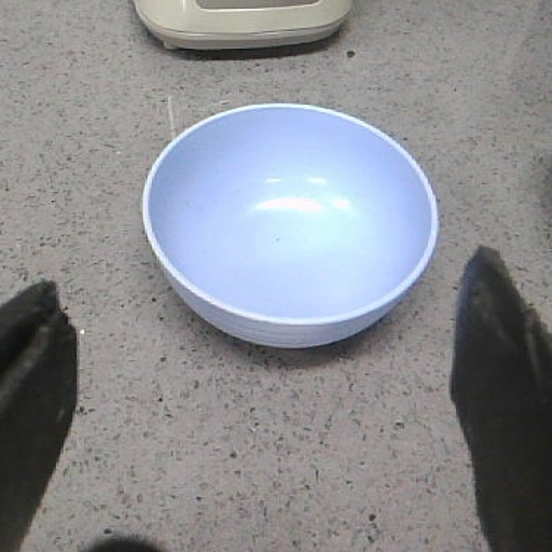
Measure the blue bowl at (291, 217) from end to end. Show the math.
Actual span ≈ 12.9 cm
Edge pixels: (145, 225), (437, 225)
Span in the image = 437 − 145 = 292 px
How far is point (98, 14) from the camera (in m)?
0.519
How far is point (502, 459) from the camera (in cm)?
9.5
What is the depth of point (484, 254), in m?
0.110
